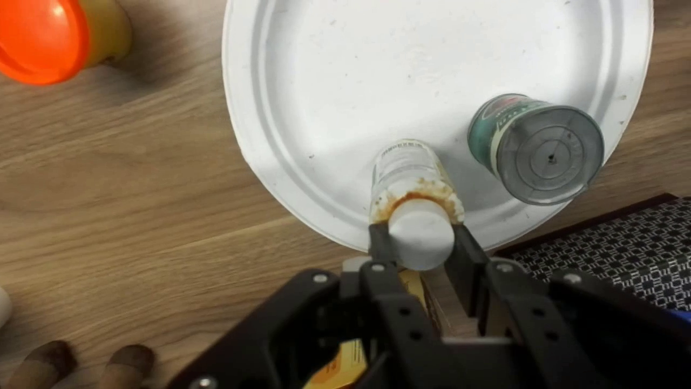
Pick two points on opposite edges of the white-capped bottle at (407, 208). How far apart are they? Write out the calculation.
Physical size ≈ 3.5 cm
Edge pixels: (379, 223), (452, 186)
Size in pixels = √((452 - 379)² + (223 - 186)²) = 82 px
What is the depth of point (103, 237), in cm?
27.7
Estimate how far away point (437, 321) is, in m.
0.28
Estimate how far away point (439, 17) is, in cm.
21.2
